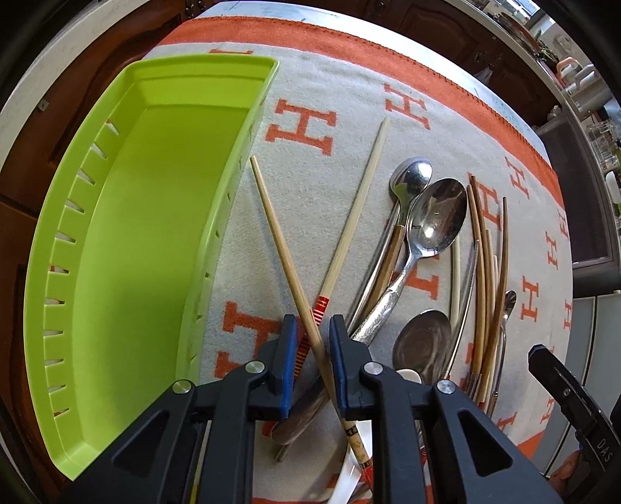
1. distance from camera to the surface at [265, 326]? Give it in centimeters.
~11.7 cm
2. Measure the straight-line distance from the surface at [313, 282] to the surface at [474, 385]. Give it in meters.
~0.151 m
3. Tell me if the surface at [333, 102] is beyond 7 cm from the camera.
yes
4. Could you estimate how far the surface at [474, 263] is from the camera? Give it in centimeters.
~14.8 cm
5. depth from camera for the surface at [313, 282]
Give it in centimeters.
~12.5 cm
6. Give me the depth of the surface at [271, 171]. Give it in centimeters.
~13.0 cm
